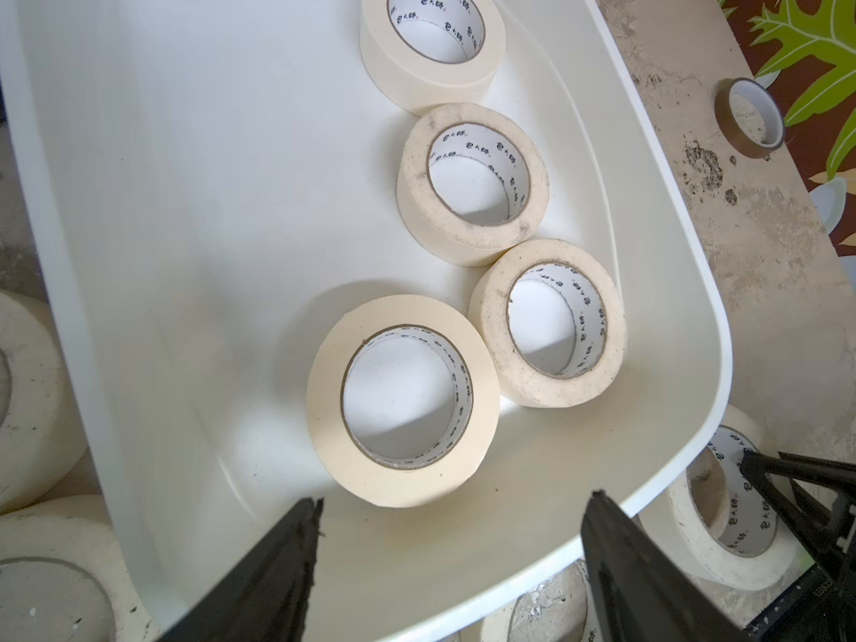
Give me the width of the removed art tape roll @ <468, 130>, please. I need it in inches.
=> Approximately 4.7 in.
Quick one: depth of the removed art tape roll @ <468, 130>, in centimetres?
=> Around 27.9 cm.
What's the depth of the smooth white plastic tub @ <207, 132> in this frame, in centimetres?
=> Approximately 25.0 cm.
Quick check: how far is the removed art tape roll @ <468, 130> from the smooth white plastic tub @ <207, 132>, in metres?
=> Close to 0.185 m.
